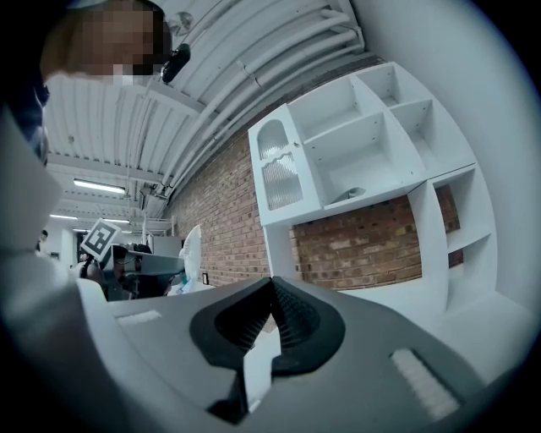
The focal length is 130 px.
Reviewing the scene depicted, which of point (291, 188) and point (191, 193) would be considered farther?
point (191, 193)

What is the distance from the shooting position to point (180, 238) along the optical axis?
2011 millimetres

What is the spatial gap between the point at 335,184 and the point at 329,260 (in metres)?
0.446

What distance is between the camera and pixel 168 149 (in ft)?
5.687

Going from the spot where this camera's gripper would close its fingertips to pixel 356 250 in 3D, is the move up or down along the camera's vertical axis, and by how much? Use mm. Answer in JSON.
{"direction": "down", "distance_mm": 143}

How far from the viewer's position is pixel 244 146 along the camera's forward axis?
4.151ft

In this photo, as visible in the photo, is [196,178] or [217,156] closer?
[217,156]

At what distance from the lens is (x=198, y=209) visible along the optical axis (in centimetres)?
177.0

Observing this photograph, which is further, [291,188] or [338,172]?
[338,172]

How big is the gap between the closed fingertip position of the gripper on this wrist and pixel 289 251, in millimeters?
678

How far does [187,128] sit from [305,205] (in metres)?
2.144

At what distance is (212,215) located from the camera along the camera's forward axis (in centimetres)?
150.1

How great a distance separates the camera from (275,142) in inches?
24.44

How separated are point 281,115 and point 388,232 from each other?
86.1 cm

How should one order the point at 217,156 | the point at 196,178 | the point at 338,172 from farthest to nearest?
the point at 196,178, the point at 217,156, the point at 338,172

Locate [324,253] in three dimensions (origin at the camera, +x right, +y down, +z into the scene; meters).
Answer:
(0.321, 0.230, 0.737)

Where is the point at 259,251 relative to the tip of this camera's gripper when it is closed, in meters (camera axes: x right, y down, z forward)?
(-0.100, 0.243, 0.928)

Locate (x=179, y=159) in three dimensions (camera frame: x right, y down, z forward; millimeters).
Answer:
(-1565, -960, 1786)

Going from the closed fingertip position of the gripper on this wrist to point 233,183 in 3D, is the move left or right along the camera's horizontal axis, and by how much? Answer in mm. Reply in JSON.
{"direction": "left", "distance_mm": 399}

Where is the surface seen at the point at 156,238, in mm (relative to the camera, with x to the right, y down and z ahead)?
(-1891, 363, 1664)

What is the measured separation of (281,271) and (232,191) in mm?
986

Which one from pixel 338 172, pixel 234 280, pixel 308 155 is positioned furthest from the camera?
pixel 234 280

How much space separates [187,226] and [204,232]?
693 mm

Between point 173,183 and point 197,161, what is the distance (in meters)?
0.868

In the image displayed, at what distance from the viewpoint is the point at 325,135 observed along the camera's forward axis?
0.484 metres

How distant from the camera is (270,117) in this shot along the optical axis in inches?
25.54

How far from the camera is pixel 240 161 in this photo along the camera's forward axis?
1.276m
